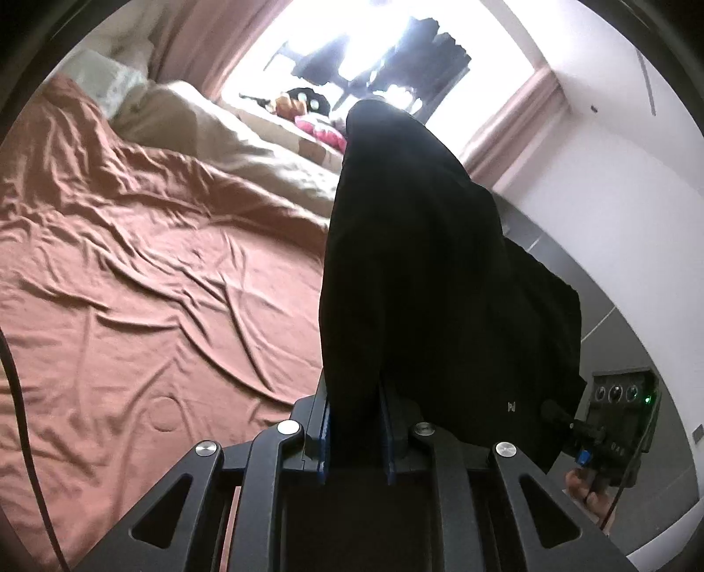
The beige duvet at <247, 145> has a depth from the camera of 34.2 inches.
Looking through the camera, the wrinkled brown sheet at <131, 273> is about 14.8 inches away.
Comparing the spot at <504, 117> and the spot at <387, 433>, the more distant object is the spot at <504, 117>.
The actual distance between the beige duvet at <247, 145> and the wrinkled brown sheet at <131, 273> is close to 29.5 inches.
